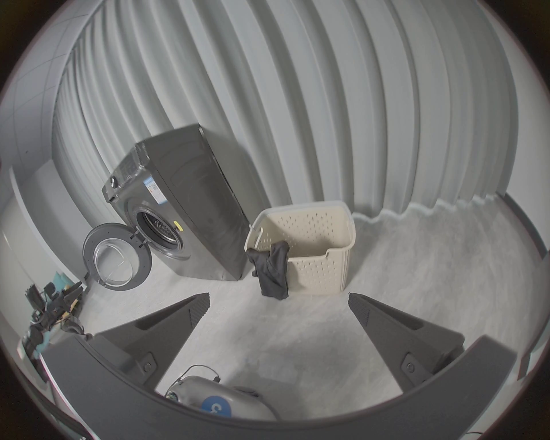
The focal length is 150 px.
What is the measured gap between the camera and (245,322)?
2.079ft

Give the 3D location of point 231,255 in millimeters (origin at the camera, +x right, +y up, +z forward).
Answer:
(-246, -198, 799)

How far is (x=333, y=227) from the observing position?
0.650 metres

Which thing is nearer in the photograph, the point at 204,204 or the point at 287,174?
the point at 204,204

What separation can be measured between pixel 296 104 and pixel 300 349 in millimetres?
1044

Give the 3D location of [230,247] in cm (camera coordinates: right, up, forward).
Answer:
(-25.3, -15.8, 80.3)

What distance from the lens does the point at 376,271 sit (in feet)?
2.018

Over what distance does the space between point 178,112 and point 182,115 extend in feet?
0.106

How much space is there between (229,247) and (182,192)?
0.385m

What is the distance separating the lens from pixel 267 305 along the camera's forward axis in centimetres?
68.1

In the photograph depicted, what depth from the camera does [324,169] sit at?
29.18 inches

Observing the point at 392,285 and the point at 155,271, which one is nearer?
the point at 392,285

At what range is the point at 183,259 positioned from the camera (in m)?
0.776

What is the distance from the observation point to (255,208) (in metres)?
1.013

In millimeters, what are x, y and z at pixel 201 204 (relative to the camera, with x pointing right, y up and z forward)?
(-339, 67, 641)

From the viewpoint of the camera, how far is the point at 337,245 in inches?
27.71

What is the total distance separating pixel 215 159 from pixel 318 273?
0.771 meters

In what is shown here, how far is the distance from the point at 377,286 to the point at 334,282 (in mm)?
247

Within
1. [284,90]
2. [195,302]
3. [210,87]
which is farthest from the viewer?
[210,87]

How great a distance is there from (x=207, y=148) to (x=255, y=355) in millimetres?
1031

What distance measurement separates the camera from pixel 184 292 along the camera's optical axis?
2.900 ft

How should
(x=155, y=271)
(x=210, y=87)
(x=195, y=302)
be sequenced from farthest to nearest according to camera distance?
(x=155, y=271)
(x=210, y=87)
(x=195, y=302)

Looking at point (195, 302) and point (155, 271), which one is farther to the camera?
point (155, 271)
